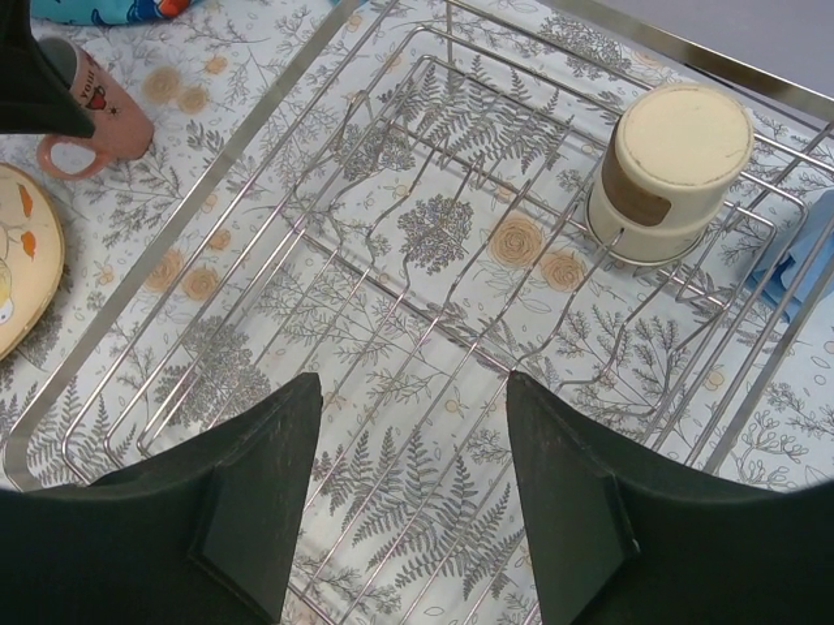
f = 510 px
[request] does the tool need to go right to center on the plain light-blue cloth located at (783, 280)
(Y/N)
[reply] Y
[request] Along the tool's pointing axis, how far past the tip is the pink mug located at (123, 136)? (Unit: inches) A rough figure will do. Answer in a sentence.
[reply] Along the gripper's pointing direction, the pink mug located at (123, 136) lies ahead of the fingertips by 12 inches.
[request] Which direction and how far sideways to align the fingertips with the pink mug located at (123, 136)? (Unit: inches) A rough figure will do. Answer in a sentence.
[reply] I need to move sideways to line up with the pink mug located at (123, 136), and the move is 10 inches left.
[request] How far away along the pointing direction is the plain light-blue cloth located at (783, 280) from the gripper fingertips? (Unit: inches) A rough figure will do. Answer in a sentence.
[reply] The forward offset of the plain light-blue cloth located at (783, 280) from the gripper's fingertips along the gripper's axis is 5 inches.
